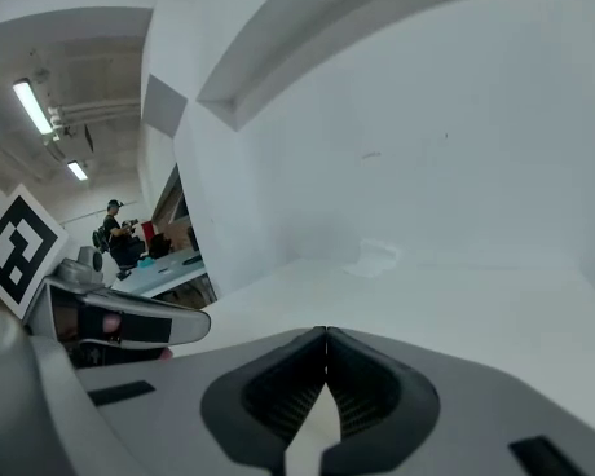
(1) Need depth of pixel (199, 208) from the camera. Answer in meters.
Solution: Roughly 0.841 m.
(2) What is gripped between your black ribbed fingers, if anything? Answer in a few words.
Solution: Nothing clearly visible
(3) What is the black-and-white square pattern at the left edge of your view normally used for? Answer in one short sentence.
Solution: It is a fiducial marker, normally used so cameras can track position and orientation.
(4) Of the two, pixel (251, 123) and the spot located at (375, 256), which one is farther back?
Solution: Pixel (251, 123).
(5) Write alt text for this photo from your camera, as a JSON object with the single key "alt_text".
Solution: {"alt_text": "Wide-angle view past a black ribbed gripper toward a white surface and wall, with a second device bearing a black-and-white marker at left and a person in dark clothing in the background."}
